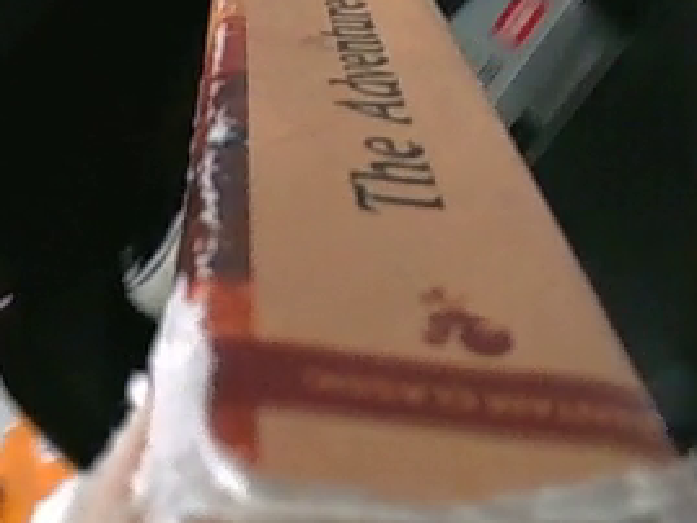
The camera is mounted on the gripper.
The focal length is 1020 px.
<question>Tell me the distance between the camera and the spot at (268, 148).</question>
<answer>7.2 centimeters</answer>
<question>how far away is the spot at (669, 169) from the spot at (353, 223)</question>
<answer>26.9 centimeters</answer>
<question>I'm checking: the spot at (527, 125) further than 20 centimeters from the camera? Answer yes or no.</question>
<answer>yes</answer>
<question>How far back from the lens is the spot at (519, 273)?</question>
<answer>6.1 centimeters</answer>
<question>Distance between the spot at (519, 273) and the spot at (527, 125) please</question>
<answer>28.1 centimeters</answer>
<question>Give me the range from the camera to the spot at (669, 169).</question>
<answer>31.4 centimeters</answer>
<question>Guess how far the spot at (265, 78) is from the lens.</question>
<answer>8.3 centimeters</answer>
